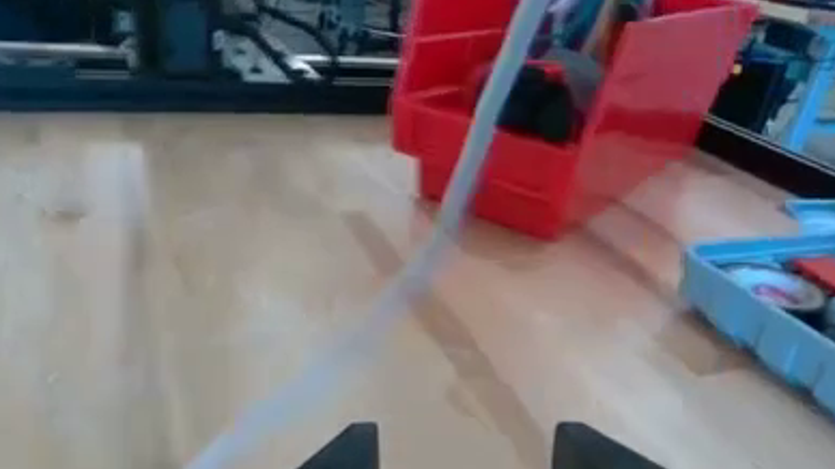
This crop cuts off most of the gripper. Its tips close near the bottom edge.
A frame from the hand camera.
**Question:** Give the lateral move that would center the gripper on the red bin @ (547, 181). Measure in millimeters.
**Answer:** 51 mm right

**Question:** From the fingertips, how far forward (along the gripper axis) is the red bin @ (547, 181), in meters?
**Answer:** Approx. 0.215 m

